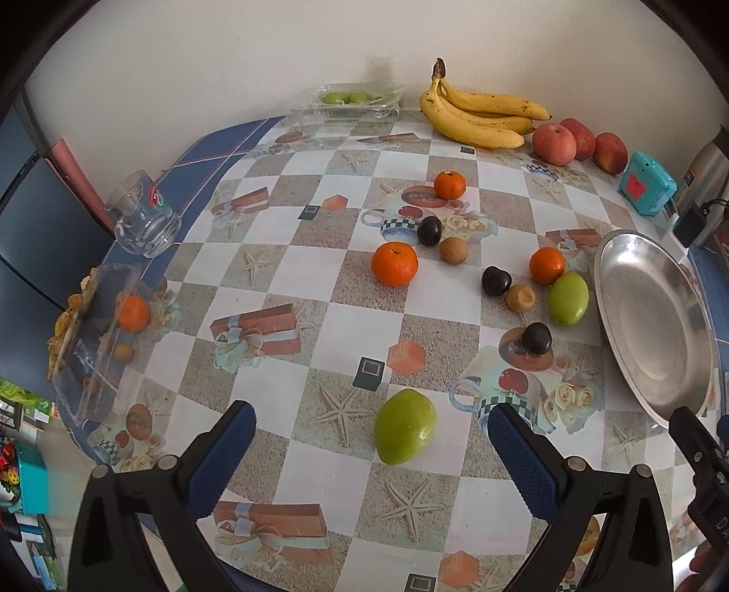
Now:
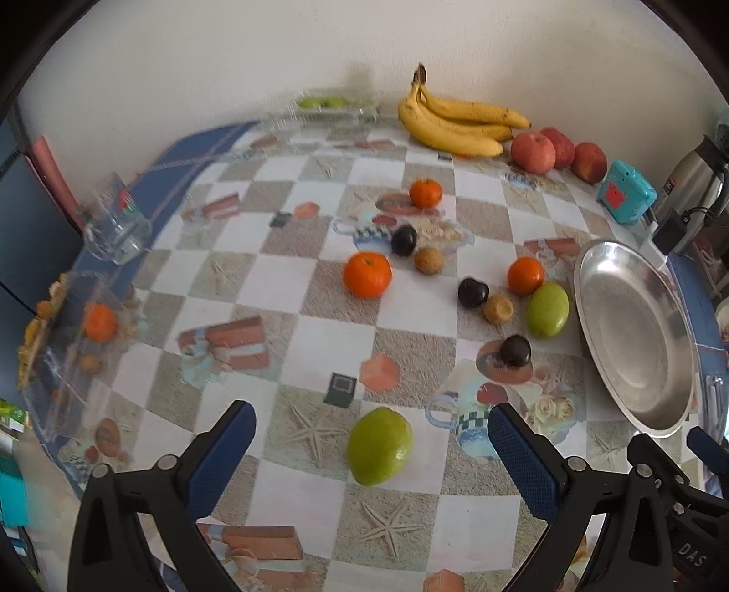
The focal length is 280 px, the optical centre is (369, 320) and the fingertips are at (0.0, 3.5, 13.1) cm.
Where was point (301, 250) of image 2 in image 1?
[331, 241]
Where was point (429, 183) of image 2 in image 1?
[453, 175]
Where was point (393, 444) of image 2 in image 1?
[417, 424]
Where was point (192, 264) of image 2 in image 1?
[223, 255]
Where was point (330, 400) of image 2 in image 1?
[358, 383]
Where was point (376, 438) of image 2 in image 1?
[400, 420]
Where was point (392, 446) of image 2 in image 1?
[416, 426]
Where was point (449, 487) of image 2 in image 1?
[470, 469]
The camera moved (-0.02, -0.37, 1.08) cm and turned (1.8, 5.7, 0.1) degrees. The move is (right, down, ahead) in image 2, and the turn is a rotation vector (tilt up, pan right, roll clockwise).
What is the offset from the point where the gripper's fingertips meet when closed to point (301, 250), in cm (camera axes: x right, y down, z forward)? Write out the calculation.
Match in image 1: (331, 241)
Lens distortion: small
Without the rotation = (331, 241) rotated by (-1.8, -5.7, -0.1) degrees = (302, 249)
Parallax in x = 302 - 301 = 1 px, too small to triangulate
Estimated depth ≈ 26.3 cm
Right of the camera ≈ -6.7 cm
Down from the camera ≈ -6.9 cm
Offset = (right, down, depth) - fingertips = (-6.7, -6.9, 26.3) - (0.0, 3.5, 13.1) = (-6.7, -10.4, 13.2) cm
Between the fingers? no
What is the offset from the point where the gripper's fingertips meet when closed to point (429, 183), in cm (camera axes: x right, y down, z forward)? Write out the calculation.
Match in image 1: (453, 175)
Lens distortion: too large to triangulate
Estimated depth ≈ 26.6 cm
Right of the camera ≈ 6.3 cm
Down from the camera ≈ -14.5 cm
Offset = (right, down, depth) - fingertips = (6.3, -14.5, 26.6) - (0.0, 3.5, 13.1) = (6.3, -18.0, 13.5) cm
Between the fingers? no
